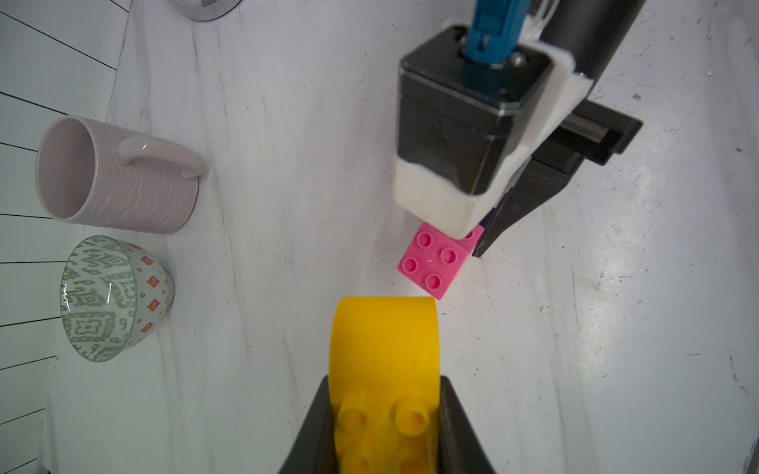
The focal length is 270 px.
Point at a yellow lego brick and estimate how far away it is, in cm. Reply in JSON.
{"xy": [383, 346], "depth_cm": 7.4}
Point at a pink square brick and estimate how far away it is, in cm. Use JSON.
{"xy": [433, 259], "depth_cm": 16.0}
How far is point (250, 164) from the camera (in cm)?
28.0
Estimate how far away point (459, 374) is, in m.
0.219
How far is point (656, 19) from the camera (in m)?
0.190
